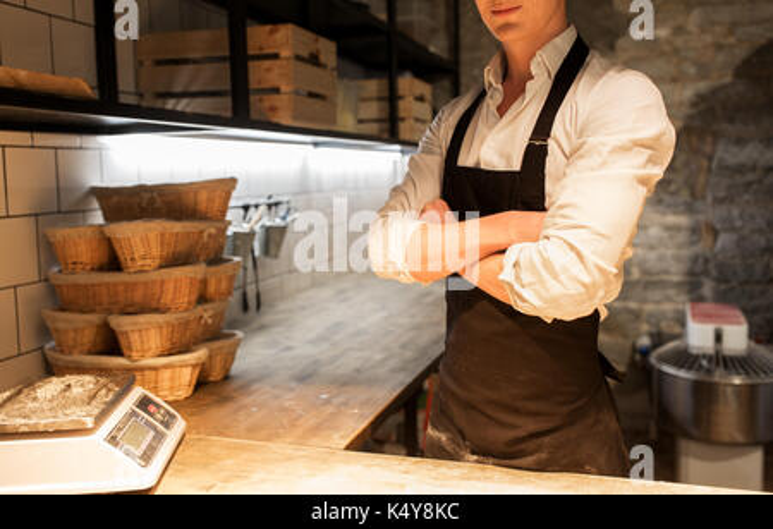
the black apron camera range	1.88m
